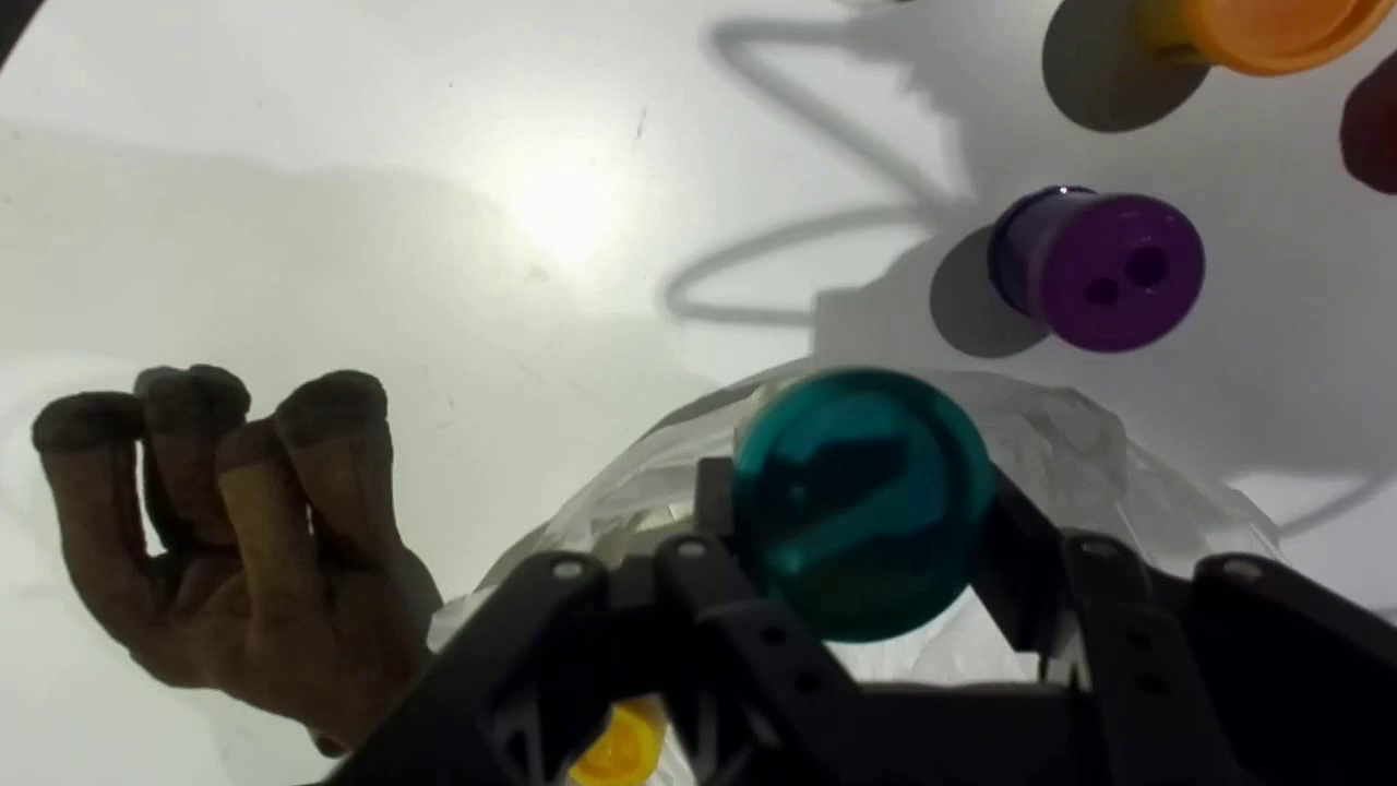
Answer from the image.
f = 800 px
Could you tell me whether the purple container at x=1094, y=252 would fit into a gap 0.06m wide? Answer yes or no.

yes

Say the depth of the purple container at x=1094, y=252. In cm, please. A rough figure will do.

22cm

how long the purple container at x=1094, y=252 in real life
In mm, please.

67mm

